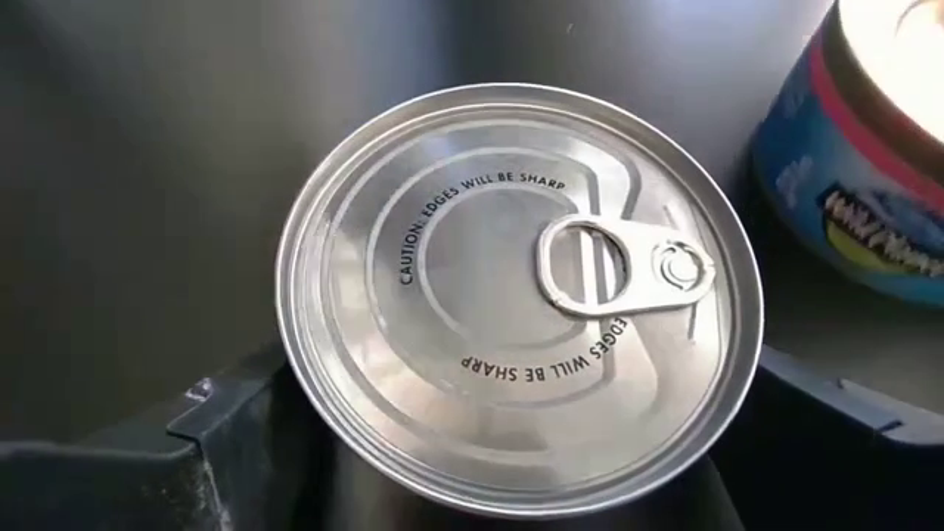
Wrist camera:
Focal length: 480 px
Which would a vertical shutter slit moving right-to-left across the frame expose last, the silver-lidded can seen at (519,303) or the lid seen at (893,28)?
(a) the silver-lidded can
(b) the lid
a
Suppose a gust pushed the silver-lidded can seen at (519,303) rightward in the camera's view. Would that bring it nearer to the lid seen at (893,28) side to side?
(a) yes
(b) no
a
Which is safer from a crop that removes the bottom part of the photo, the lid seen at (893,28) or the silver-lidded can seen at (519,303)?
(a) the lid
(b) the silver-lidded can
a
